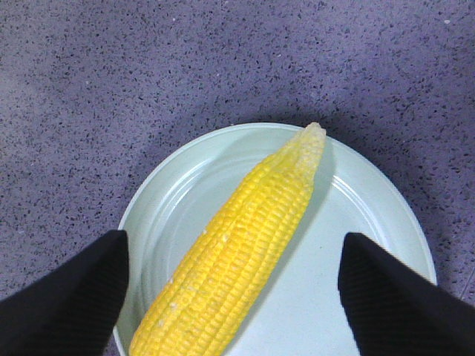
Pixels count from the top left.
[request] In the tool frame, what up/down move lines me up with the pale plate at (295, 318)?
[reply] 94 millimetres down
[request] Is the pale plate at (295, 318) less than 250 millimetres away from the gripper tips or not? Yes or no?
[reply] Yes
